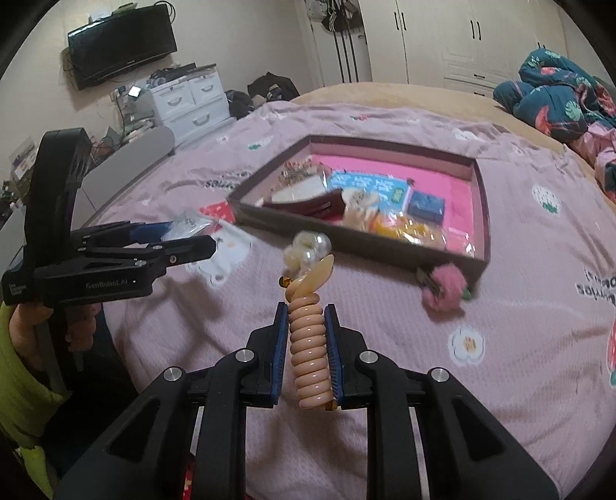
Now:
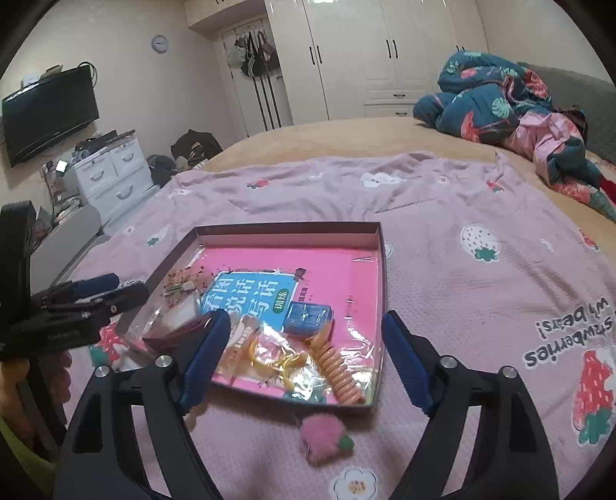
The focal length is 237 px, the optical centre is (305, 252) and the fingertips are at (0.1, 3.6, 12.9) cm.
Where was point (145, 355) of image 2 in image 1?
[269, 214]
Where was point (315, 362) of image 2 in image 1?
[434, 235]
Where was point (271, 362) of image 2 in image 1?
[397, 229]
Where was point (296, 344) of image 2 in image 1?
[417, 221]
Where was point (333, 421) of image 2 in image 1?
[458, 273]
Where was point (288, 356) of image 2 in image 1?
[410, 227]
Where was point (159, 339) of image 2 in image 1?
[285, 203]
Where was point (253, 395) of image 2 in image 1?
[390, 245]
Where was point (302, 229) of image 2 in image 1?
[412, 150]
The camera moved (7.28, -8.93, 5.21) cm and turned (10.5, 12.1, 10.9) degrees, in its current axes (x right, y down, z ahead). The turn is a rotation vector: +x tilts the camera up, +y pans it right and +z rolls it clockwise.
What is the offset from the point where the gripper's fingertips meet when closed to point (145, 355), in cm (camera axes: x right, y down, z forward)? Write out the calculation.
Match in image 1: (269, 214)
Lens distortion: too large to triangulate
Depth ≈ 21.3 cm
Right of the camera ≈ -19.0 cm
Down from the camera ≈ 12.2 cm
From the fingertips = (right, down, depth) - fingertips = (-19.0, 12.2, 21.3) - (0.1, 3.6, 12.9) = (-19.1, 8.6, 8.4) cm
Would closing now pinch that exact spot? no
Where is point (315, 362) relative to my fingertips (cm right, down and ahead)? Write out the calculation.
Match in image 1: (434, 235)
Lens distortion: too large to triangulate
Depth ≈ 18.6 cm
Right of the camera ≈ 0.8 cm
Down from the camera ≈ 9.4 cm
From the fingertips = (right, down, depth) - fingertips = (0.8, 9.4, 18.6) - (0.1, 3.6, 12.9) = (0.7, 5.8, 5.7) cm
Would closing now pinch that exact spot? no
